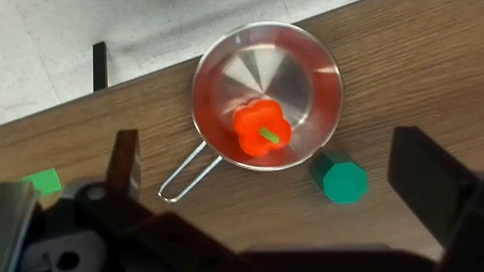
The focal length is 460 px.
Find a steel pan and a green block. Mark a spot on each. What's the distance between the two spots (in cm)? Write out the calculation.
Steel pan: at (285, 79), depth ≈ 44.8 cm
Green block: at (345, 182), depth ≈ 41.5 cm
Offset across the image ≈ 10.5 cm
Depth offset = 44.8 - 41.5 = 3.3 cm
Distance = sqrt(offset across the image^2 + depth offset^2) = sqrt(10.5^2 + 3.3^2) = 11.0 cm
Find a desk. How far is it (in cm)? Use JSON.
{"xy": [442, 50], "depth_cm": 44.0}
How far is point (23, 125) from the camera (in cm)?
47.5
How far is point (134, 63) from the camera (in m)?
1.18
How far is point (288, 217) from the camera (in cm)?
47.3
